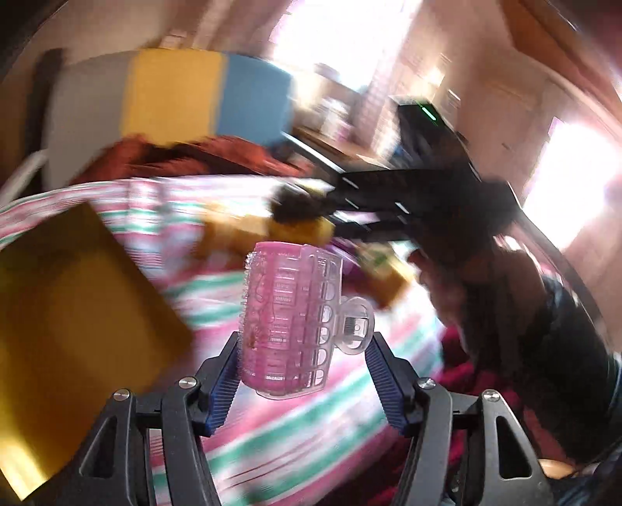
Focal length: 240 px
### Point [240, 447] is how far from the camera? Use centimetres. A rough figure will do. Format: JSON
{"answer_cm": 15}

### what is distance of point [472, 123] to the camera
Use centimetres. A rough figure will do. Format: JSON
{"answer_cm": 192}

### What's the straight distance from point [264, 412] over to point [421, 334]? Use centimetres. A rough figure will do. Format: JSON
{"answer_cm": 25}

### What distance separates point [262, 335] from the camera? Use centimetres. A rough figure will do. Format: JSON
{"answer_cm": 9}

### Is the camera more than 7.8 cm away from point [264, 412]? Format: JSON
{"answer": true}

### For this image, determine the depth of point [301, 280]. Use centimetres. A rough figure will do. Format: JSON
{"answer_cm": 10}

